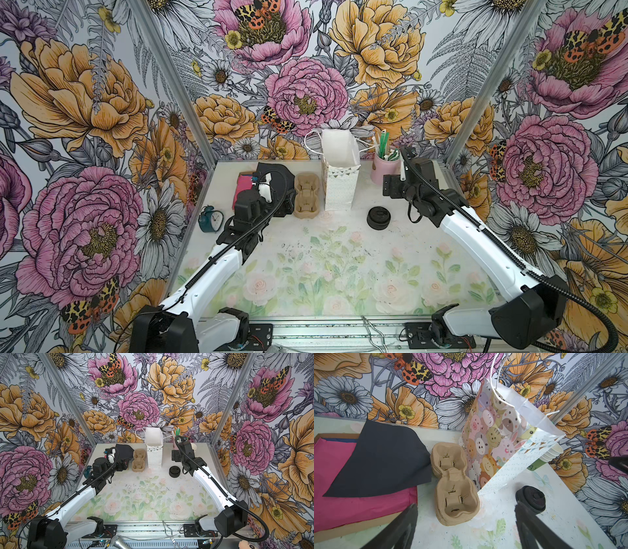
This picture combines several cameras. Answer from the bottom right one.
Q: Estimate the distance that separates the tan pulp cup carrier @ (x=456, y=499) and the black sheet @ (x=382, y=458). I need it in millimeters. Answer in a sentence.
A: The direct distance between the tan pulp cup carrier @ (x=456, y=499) and the black sheet @ (x=382, y=458) works out to 218mm.
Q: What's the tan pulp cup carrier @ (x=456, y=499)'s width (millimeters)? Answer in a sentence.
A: From the image, the width of the tan pulp cup carrier @ (x=456, y=499) is estimated at 98mm.
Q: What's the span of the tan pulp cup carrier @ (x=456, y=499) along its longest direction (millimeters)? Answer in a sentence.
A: The length of the tan pulp cup carrier @ (x=456, y=499) is about 212mm.
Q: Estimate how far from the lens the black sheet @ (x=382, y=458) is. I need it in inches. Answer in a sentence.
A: The estimated depth of the black sheet @ (x=382, y=458) from the camera is 11in.
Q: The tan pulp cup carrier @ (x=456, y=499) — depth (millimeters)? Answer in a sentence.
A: The distance from the camera to the tan pulp cup carrier @ (x=456, y=499) is 304mm.
